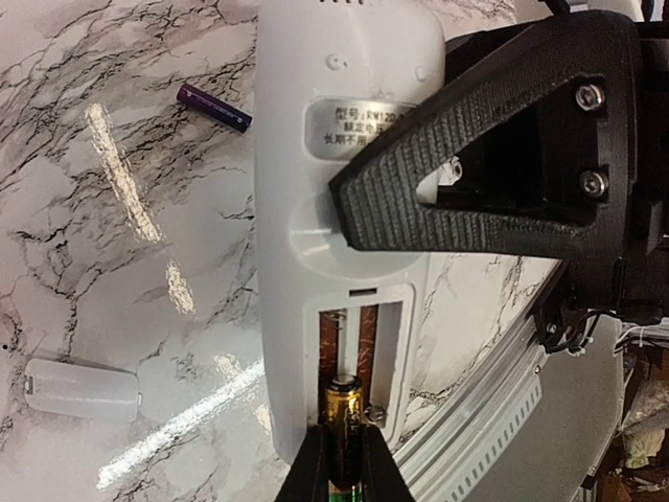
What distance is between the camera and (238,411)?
0.18m

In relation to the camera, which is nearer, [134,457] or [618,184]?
[618,184]

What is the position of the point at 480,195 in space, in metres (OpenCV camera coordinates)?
(0.044, -0.020, 0.104)

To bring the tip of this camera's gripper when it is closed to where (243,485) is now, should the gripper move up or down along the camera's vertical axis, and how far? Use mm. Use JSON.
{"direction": "down", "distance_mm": 84}

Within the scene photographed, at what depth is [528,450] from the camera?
1.112 ft

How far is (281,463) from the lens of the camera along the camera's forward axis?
0.19 m

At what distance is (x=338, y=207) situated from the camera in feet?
0.21

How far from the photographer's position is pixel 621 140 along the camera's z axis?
0.206 ft

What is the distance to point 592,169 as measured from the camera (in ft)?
0.23

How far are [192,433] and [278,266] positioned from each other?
0.15 meters

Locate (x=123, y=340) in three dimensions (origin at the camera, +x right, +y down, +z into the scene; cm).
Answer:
(-10.8, 4.1, 15.0)

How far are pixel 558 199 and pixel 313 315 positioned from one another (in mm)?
70

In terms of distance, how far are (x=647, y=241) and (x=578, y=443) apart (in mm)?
565

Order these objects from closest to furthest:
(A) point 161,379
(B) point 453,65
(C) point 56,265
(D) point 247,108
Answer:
(B) point 453,65 → (C) point 56,265 → (A) point 161,379 → (D) point 247,108

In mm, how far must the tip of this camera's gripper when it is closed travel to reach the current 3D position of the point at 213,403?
109

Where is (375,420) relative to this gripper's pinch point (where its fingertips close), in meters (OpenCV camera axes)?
(0.010, -0.003, 0.007)

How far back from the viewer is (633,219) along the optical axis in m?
0.07

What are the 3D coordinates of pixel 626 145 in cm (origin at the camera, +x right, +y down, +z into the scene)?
(6.9, -2.7, 6.3)

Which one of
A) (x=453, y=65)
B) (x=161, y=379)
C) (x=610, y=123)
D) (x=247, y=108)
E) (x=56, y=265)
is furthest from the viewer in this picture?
(x=247, y=108)

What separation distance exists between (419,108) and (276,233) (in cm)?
3.9

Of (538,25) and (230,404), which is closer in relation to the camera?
(538,25)

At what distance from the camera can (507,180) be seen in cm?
9.8

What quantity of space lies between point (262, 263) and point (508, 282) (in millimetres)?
283

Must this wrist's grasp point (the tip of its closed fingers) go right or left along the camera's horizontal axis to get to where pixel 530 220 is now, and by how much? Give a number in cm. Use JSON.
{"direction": "right", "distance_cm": 4.2}

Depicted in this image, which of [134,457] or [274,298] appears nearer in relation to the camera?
[274,298]

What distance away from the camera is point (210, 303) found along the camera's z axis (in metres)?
0.17

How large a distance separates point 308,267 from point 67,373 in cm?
15.0
